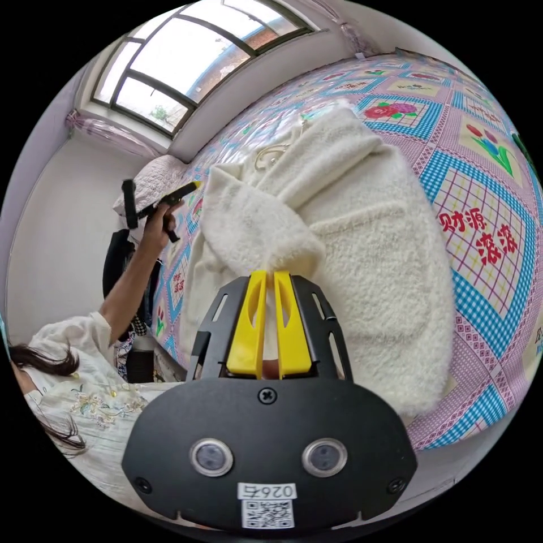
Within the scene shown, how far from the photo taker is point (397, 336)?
0.453 ft

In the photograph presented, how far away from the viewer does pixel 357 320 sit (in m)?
0.17

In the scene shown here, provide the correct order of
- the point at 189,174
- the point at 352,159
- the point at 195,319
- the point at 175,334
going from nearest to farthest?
the point at 352,159 → the point at 195,319 → the point at 175,334 → the point at 189,174

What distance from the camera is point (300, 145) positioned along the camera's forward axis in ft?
0.92

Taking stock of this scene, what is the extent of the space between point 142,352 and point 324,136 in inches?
104.24

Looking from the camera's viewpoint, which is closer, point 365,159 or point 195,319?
point 365,159

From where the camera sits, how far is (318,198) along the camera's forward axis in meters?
0.25

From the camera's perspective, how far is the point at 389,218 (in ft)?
0.55

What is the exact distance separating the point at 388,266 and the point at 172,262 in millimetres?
861

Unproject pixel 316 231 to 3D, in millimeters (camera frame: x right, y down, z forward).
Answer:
(68, -67, 232)

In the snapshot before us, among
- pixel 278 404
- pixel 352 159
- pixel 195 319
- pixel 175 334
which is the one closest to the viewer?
pixel 278 404

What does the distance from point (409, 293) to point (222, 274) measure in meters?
0.34

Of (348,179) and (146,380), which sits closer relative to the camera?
(348,179)

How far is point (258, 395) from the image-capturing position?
4.7 cm

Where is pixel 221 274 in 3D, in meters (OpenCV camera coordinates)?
(-0.113, -0.004, 0.350)

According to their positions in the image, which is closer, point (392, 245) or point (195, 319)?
point (392, 245)

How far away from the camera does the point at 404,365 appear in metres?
0.12

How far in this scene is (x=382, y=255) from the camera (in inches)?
6.69

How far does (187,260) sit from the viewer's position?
1.927 ft

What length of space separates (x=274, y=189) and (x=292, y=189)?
0.218 feet

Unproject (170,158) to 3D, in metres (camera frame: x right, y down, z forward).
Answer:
(-1.276, -1.479, 1.454)

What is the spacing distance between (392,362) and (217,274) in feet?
1.19

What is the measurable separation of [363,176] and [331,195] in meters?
0.07
